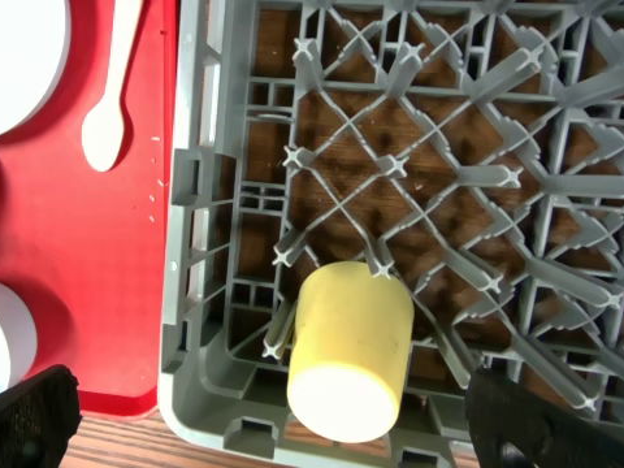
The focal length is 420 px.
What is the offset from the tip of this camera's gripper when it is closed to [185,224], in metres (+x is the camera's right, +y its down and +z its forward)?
(-0.058, -0.040, 0.124)

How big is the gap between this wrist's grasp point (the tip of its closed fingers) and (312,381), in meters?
0.123

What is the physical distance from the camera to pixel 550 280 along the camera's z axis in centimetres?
26.3

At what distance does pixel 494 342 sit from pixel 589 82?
0.168 m

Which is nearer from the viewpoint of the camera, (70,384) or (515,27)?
(70,384)

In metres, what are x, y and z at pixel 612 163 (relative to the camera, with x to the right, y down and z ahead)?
(0.182, -0.043, 0.274)

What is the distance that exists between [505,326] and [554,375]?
5.6 cm

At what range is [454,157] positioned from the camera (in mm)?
282

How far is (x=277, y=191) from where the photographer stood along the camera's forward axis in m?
0.300

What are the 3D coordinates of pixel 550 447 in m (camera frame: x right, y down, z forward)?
(0.038, 0.035, 0.072)

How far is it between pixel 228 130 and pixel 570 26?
0.712ft

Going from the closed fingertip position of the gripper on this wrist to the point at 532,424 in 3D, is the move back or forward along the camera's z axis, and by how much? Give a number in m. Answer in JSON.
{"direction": "back", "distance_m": 0.018}

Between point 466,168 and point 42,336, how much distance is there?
0.358 m

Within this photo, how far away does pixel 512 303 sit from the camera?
294mm

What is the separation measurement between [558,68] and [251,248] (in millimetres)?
226

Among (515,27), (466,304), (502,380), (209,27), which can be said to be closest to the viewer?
(502,380)

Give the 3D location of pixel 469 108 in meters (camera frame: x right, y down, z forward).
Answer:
(0.103, -0.082, 0.286)

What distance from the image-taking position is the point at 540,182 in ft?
0.923

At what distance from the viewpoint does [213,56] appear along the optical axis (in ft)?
0.739

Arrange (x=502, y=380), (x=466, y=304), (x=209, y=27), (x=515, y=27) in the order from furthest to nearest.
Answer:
(x=466, y=304) → (x=515, y=27) → (x=209, y=27) → (x=502, y=380)

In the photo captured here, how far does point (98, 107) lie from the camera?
0.304 m

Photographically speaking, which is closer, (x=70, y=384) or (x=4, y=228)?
(x=70, y=384)

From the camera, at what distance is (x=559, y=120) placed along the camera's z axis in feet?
0.901

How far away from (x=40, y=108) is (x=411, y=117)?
11.13 inches

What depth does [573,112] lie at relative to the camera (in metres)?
0.271

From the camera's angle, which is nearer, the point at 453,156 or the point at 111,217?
the point at 453,156

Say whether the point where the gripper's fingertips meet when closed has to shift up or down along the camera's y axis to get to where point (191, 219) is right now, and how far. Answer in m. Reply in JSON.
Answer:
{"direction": "up", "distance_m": 0.043}
